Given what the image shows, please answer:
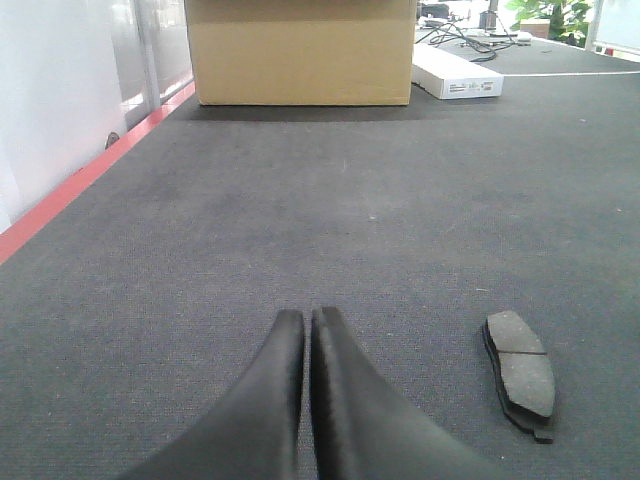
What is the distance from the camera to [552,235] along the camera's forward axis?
20.30 inches

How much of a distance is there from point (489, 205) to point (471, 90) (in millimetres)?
592

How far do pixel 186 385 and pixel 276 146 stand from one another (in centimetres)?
53.1

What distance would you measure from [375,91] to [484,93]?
0.840 feet

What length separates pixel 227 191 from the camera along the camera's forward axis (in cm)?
64.2

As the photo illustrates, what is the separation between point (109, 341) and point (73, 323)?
1.70 inches

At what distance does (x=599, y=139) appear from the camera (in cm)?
81.3

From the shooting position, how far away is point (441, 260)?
47.4 cm

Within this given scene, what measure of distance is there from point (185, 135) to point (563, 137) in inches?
25.22

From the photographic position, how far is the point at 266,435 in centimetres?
7.2

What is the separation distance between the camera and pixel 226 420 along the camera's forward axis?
0.247 ft

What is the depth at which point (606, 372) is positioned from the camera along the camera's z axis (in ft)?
1.118

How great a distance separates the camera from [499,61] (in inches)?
62.76

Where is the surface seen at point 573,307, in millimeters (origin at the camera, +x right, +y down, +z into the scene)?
(214, 71, 406)

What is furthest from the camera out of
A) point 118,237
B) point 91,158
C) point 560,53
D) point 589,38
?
point 589,38

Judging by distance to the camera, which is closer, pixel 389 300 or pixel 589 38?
pixel 389 300

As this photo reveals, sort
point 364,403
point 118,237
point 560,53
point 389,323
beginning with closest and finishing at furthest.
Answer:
point 364,403, point 389,323, point 118,237, point 560,53

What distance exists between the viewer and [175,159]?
76.4 centimetres

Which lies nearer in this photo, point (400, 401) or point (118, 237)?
point (400, 401)

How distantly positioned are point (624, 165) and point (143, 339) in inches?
26.43

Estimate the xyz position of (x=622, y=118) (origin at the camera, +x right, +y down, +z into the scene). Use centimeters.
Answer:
(57.8, -18.9, 92.5)

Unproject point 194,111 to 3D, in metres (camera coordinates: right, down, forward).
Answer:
(-0.243, -0.229, 1.044)

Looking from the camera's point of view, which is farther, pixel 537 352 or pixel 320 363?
pixel 537 352
